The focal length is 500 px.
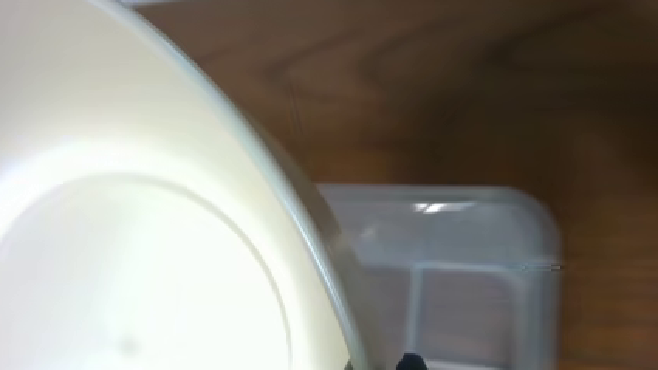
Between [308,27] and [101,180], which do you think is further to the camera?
[308,27]

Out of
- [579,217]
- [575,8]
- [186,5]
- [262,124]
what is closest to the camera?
[579,217]

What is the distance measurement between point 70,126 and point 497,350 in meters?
0.282

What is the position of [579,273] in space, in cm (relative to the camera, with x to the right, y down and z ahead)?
(16.5, 5.8, 31.2)

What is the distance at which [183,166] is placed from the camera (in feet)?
0.459

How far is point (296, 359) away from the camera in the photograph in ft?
0.450

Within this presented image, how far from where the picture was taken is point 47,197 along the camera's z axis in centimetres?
14.9

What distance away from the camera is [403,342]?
0.346 meters

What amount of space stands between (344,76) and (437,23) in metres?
0.089

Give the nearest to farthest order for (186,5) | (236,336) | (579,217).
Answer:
(236,336), (579,217), (186,5)

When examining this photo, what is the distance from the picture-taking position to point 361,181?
39.9 centimetres

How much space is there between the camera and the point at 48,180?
148mm

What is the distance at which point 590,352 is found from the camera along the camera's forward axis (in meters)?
0.296

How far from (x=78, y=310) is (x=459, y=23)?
35.4cm

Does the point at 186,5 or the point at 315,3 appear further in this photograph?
the point at 186,5

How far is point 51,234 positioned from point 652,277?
32.0 cm

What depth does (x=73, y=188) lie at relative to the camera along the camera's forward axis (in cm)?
14.8

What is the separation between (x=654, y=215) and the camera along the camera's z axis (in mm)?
304

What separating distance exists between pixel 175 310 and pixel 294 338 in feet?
0.112

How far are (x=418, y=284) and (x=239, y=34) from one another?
0.300m

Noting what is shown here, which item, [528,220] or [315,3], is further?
[315,3]

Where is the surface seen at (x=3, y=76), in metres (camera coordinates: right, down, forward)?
(-0.080, -0.027, 0.134)

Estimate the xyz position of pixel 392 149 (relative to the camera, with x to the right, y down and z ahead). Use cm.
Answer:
(5.1, -2.8, 39.7)
